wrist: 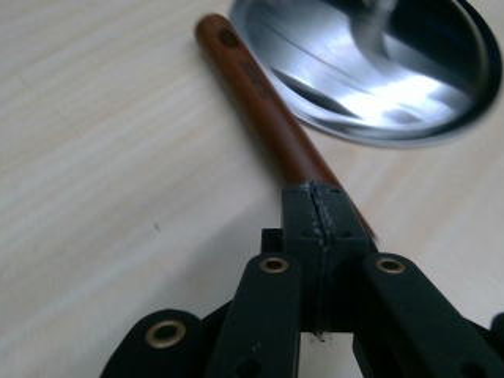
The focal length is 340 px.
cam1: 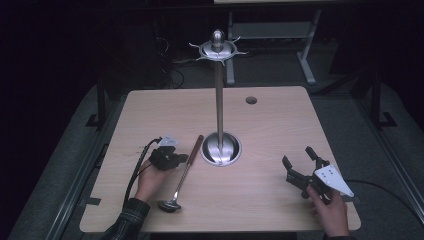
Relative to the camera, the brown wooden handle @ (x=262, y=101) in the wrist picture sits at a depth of 5.0 inches.
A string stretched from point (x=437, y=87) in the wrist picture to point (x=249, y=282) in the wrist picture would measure 5.7 inches.
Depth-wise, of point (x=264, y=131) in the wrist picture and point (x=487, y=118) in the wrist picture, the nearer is point (x=264, y=131) in the wrist picture.
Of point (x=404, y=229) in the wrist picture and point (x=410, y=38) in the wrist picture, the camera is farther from point (x=410, y=38) in the wrist picture.
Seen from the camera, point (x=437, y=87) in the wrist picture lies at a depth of 6.3 inches.
